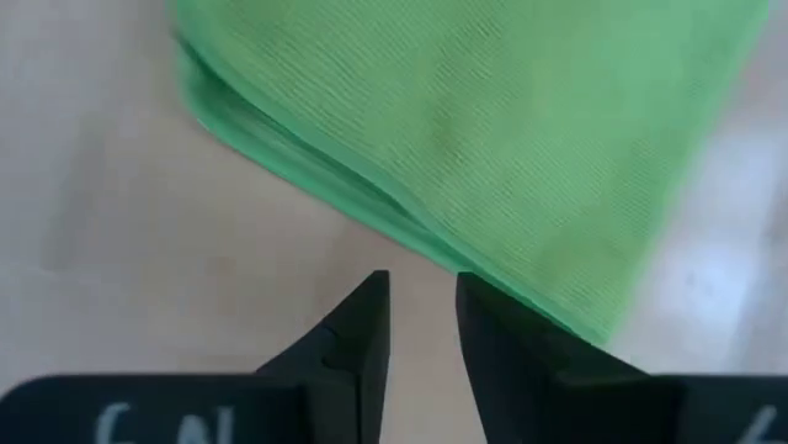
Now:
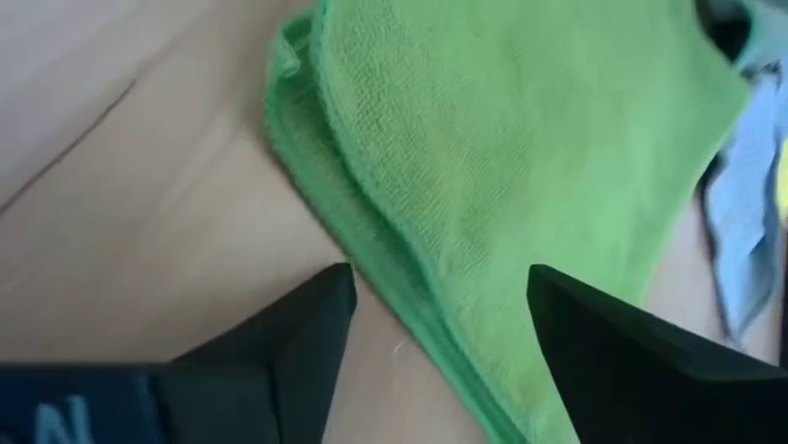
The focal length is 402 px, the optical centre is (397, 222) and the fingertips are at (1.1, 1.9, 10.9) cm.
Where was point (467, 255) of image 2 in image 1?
[442, 162]
